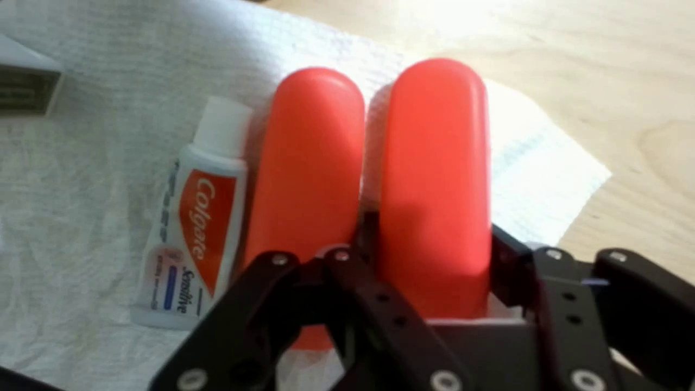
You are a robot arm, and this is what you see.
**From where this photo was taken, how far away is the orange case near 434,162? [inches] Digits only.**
5.6

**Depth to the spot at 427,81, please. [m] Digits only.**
0.148

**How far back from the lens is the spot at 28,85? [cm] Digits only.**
14.9

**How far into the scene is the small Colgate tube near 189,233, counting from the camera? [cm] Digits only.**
15.9

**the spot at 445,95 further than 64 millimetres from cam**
Yes

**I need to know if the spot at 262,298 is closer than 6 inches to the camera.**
Yes

